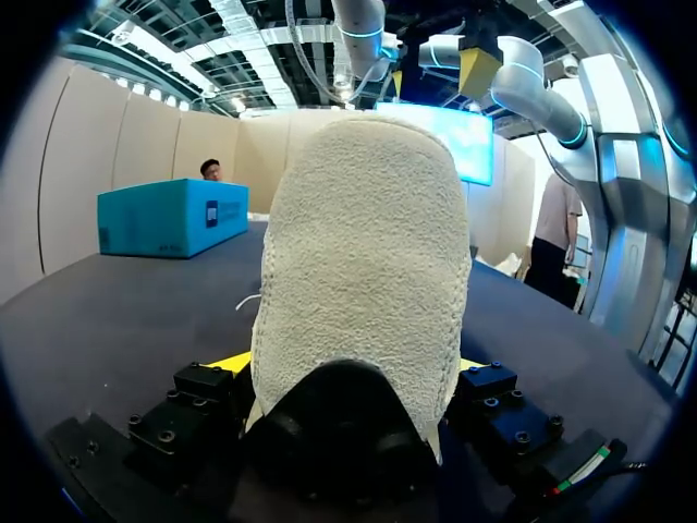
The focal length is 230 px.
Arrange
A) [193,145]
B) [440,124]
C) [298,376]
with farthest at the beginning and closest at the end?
[193,145] → [440,124] → [298,376]

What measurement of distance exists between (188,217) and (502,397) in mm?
439

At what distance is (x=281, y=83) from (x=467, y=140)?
384.5cm

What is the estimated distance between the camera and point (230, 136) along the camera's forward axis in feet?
7.055

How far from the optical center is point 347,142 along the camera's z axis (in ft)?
0.234

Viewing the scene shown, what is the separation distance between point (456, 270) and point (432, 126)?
2055 mm

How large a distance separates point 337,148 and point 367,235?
33mm

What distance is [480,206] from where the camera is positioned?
6.680 ft

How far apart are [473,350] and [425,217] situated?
15.3cm

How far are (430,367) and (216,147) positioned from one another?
2.838 m

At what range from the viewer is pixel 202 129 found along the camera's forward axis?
5.906ft

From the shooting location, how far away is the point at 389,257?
6.7cm

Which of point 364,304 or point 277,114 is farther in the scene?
point 277,114

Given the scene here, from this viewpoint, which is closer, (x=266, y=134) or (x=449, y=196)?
(x=449, y=196)

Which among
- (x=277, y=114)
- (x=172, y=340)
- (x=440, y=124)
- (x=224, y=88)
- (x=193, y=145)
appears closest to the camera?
(x=172, y=340)

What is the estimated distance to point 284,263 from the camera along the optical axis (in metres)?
0.072

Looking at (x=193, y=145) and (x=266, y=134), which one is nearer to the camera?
(x=193, y=145)

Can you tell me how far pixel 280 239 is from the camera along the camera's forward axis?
74 millimetres

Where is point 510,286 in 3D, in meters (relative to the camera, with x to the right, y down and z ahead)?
(0.307, 0.036, 0.354)

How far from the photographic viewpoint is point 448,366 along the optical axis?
0.212ft

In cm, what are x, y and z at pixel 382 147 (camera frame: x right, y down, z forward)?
(1.2, -4.1, 7.1)

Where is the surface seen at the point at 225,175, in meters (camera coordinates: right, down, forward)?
(-1.408, -1.059, 2.275)

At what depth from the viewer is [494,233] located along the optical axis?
216.0 cm
